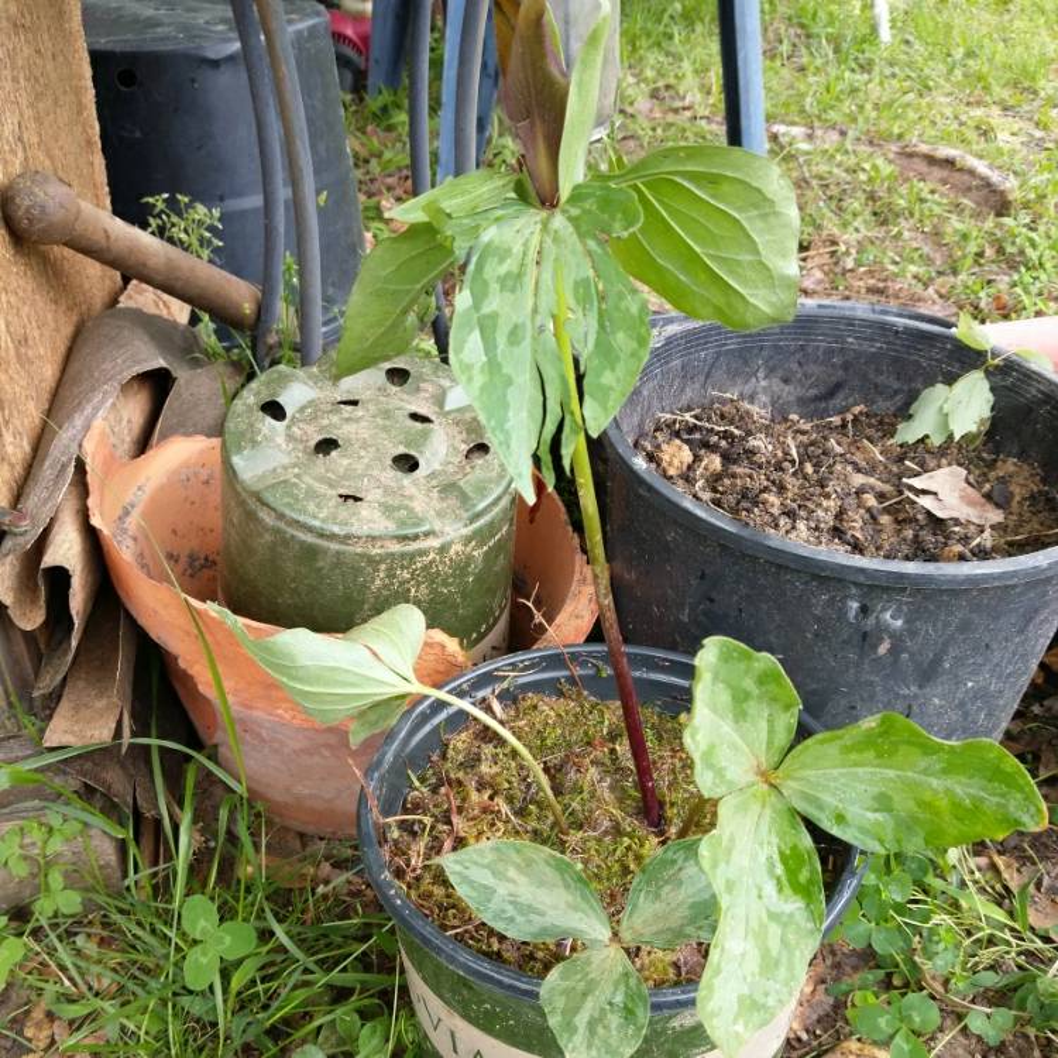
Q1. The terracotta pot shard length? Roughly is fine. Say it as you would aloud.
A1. nine inches

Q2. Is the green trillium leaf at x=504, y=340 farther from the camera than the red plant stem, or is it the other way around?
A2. the red plant stem

